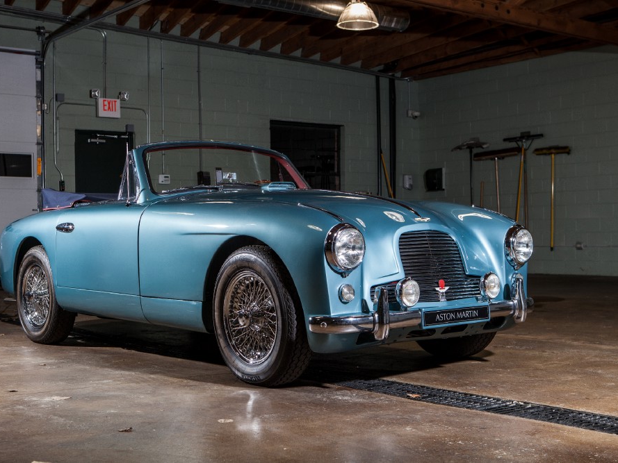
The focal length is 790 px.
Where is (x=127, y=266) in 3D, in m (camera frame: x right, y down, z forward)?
(-1.01, 0.20, 4.38)

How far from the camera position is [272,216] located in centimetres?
360

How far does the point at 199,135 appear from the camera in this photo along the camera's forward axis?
13358 millimetres

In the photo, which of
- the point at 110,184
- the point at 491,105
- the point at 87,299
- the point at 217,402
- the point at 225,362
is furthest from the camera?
the point at 491,105

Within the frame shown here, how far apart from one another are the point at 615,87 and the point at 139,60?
780 cm

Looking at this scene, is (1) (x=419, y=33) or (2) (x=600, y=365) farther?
(1) (x=419, y=33)

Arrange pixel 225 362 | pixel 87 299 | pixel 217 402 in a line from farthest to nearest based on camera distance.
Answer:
pixel 87 299, pixel 225 362, pixel 217 402

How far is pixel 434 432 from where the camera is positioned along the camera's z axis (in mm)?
2800

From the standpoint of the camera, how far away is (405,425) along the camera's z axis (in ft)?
9.53

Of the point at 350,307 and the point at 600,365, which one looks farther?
the point at 600,365

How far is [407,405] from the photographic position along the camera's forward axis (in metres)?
3.27

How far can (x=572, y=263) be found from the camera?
1365 cm

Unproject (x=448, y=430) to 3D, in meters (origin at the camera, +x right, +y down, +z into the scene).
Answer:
(0.50, 0.71, 2.84)

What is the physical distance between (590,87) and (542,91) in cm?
92

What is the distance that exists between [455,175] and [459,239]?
39.2 feet

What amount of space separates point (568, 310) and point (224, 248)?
4.38 meters

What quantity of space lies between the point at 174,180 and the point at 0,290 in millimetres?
5996

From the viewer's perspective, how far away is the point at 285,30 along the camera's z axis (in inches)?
518

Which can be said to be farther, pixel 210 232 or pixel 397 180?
pixel 397 180

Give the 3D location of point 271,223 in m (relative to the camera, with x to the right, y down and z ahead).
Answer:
(-0.17, -0.03, 3.57)

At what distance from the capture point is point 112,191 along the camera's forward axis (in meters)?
12.6

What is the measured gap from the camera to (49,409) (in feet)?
10.5

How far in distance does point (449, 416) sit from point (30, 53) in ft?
32.1
